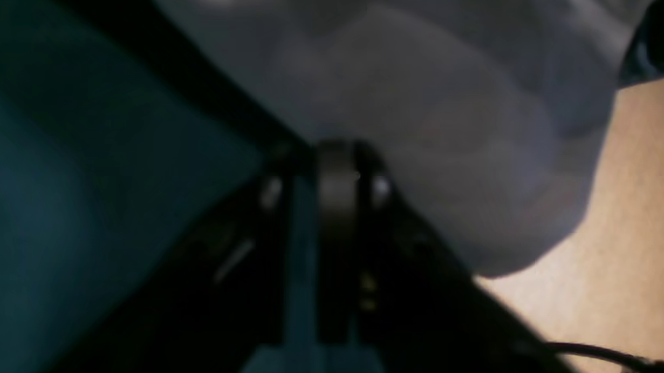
| depth order the spot at x=646, y=204 vs the spot at x=534, y=275 - farther | spot at x=646, y=204 |
| camera-to-spot at x=644, y=95 distance (meters) | 1.34 |
| the spot at x=660, y=51 distance to camera (meters) | 0.80 |
| distance from camera to the spot at x=640, y=327 (meters) | 1.29 |
| depth to the spot at x=605, y=326 (meters) | 1.24 |
| depth of the spot at x=621, y=154 (meters) | 1.29 |
